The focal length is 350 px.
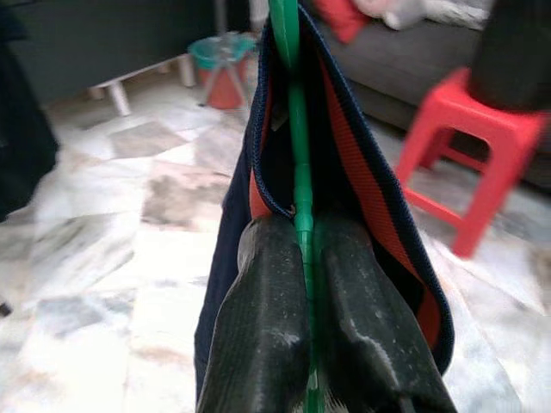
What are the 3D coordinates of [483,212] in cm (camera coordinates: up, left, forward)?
(-1.9, -58.9, 100.9)

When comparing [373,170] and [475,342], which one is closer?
[373,170]

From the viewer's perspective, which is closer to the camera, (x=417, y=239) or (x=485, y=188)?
(x=417, y=239)

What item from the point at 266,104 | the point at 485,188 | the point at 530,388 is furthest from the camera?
the point at 485,188

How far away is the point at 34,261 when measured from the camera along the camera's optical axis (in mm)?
1035

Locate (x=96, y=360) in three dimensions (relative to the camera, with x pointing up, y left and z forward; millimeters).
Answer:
(-377, 448, 844)

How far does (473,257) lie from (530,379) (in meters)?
0.37

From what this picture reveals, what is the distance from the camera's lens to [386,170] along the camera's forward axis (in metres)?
0.07

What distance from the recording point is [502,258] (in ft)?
3.67

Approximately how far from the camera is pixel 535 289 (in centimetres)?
104.5

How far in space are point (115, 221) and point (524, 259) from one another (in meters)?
1.34

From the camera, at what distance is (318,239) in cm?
8.1

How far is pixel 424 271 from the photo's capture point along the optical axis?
0.278 feet

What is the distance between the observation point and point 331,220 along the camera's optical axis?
8.4 centimetres

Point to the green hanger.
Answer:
[300,185]

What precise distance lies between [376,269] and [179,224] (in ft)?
3.72

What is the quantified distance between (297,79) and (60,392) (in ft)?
3.24

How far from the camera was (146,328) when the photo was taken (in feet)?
2.95
